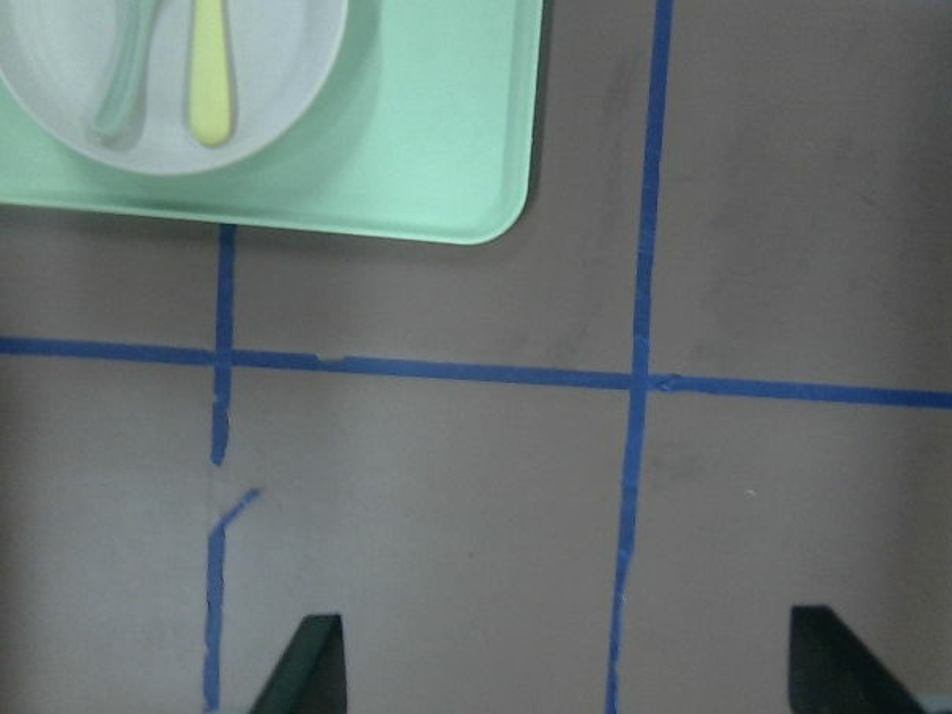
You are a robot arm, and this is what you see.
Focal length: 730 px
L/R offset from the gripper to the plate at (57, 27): left: 26.6cm
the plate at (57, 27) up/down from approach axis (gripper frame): up: 22.0cm
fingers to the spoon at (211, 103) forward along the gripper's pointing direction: 26.8cm
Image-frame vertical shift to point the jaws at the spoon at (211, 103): up
